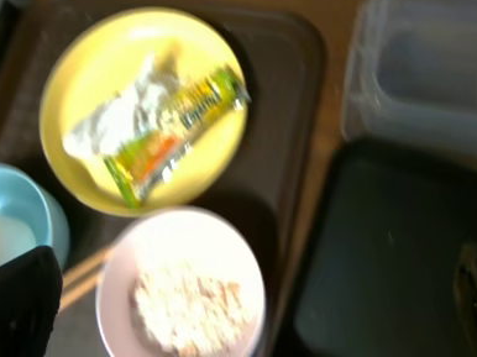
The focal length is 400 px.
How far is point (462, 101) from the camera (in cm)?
32.9
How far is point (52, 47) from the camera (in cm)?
39.6
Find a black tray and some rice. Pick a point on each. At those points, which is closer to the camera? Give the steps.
Black tray: at (273, 40), depth ≈ 36.7 cm
Rice: at (194, 315), depth ≈ 29.9 cm
Compare the depths: 29.9 < 36.7
Closer: rice
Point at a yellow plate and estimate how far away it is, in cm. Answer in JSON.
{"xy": [100, 62], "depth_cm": 37.2}
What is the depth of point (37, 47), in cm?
39.9
